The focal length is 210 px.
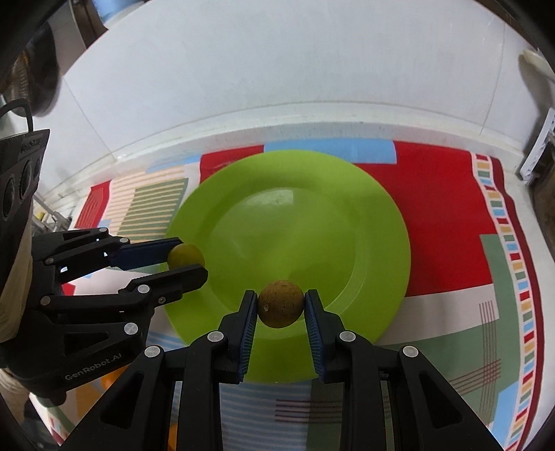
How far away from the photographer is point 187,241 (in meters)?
0.190

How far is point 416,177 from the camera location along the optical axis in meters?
0.194

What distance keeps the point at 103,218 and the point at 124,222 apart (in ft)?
0.240

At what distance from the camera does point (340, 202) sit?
0.189 meters

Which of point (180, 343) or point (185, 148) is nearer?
point (180, 343)

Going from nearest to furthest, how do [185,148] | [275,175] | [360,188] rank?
1. [360,188]
2. [275,175]
3. [185,148]

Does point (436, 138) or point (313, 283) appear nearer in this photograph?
point (313, 283)

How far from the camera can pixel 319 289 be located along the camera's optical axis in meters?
0.158

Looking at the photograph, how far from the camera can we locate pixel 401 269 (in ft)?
0.458

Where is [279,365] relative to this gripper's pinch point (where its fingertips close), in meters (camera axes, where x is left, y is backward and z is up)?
(0.002, 0.005, -0.048)

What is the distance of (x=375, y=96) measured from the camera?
18.4cm

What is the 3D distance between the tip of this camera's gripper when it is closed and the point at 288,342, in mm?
36

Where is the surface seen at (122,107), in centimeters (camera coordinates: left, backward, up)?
(21.8, -19.1, 18.2)

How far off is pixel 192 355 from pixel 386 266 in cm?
14.0

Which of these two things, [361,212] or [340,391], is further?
[361,212]

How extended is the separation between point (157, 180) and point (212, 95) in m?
0.143

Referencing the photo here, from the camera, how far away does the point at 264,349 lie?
13.5cm

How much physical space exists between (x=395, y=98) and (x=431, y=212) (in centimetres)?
13.6

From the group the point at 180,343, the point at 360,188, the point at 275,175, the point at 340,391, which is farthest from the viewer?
the point at 275,175

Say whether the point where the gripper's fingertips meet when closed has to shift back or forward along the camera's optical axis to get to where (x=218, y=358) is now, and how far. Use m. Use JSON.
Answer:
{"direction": "back", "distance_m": 0.058}

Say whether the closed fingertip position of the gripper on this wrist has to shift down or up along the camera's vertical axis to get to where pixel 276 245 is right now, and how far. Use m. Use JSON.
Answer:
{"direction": "up", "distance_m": 0.031}

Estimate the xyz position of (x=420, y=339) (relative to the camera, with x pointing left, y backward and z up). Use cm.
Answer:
(-10.9, -12.6, -7.9)

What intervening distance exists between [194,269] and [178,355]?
67 millimetres

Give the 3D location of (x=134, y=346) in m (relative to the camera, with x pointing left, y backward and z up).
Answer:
(0.063, -0.067, -0.046)

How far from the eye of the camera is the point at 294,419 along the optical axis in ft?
0.373

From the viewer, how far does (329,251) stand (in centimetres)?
17.2
